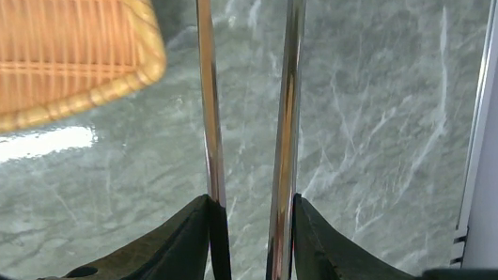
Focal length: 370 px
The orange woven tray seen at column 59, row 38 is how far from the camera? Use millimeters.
Its depth is about 196 mm.
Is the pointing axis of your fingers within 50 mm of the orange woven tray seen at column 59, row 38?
No.
